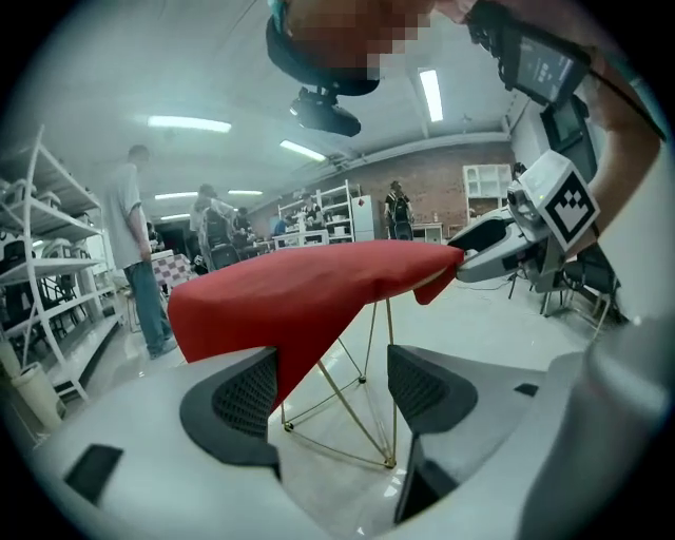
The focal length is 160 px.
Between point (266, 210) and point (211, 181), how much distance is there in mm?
2481

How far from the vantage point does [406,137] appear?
116.10 inches

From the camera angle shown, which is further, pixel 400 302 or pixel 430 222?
pixel 430 222

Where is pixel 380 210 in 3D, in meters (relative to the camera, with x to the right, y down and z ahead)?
(1.190, -1.563, 4.066)

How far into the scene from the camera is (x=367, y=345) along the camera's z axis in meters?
0.975

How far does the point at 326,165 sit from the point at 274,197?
256.3cm

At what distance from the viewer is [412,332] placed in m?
1.060

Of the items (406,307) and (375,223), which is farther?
(375,223)

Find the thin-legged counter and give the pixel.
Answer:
(389,320)

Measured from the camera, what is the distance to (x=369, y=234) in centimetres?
384.5

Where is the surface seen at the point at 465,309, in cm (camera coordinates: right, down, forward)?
(114.7, 36.5, 116.2)

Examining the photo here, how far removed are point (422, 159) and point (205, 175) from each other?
18.301 feet

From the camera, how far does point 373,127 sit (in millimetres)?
2645

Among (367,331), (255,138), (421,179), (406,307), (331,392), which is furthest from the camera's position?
(421,179)

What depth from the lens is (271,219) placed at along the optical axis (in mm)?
5920

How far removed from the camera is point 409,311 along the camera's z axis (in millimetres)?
1373

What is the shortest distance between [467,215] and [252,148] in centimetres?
505.1

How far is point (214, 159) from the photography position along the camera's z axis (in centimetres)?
277.2
